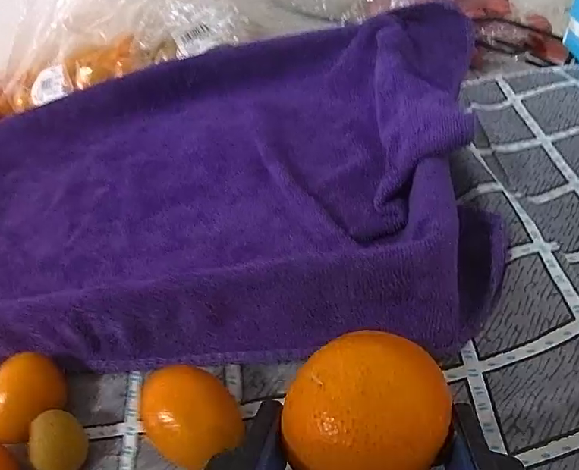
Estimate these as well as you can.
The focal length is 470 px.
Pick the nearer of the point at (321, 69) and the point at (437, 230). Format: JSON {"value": "point at (437, 230)"}
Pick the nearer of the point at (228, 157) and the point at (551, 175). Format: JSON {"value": "point at (551, 175)"}
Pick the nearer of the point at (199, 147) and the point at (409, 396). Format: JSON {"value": "point at (409, 396)"}
